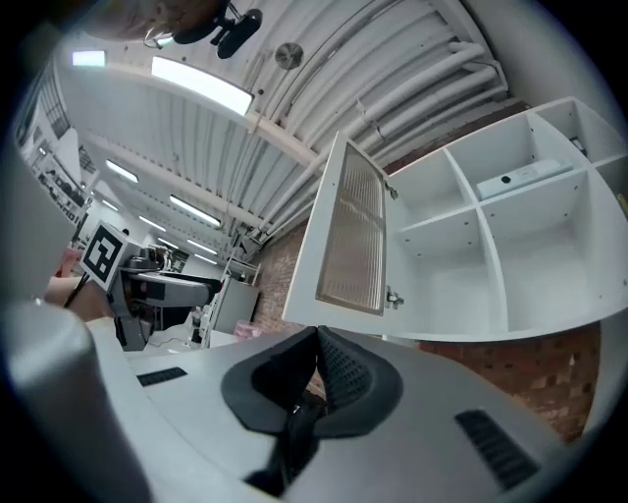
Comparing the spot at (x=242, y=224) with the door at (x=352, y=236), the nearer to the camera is the door at (x=352, y=236).
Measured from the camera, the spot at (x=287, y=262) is 2120 mm away.
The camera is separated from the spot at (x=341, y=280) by 293 mm.
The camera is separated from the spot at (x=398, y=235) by 469 mm.
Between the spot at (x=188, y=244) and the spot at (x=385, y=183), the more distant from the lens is the spot at (x=188, y=244).
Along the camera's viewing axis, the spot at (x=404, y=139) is 914 mm out.
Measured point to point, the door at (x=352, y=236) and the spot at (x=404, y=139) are 1178 mm apart.
